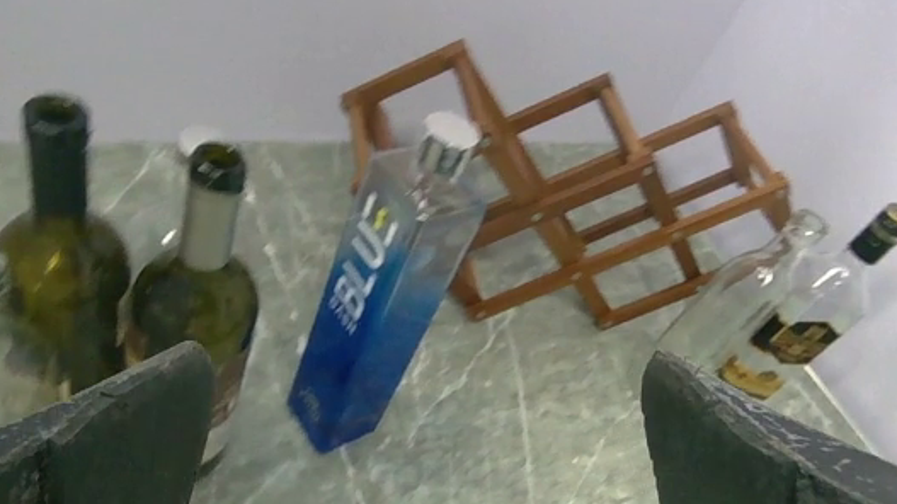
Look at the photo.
If a vertical line is drawn on the image halfway between the blue bottle at (412, 223) and the wine bottle at (193, 295), is the wine bottle at (193, 295) to its left or right?
(a) left
(b) right
a
Put a dot at the midpoint of the wine bottle at (193, 295) and the silver cap at (453, 137): is the silver cap at (453, 137) to the dot's right or left?
(a) right
(b) left
a
Moving your eyes upward from the bottom of the picture, which do you hit first: the silver cap at (453, 137) or the blue bottle at (412, 223)?
(a) the blue bottle
(b) the silver cap
a
Using the usual image convention with the origin at the top-left corner, which has a greater row index: the wine bottle at (193, 295) or the silver cap at (453, 137)?
(a) the wine bottle
(b) the silver cap
a
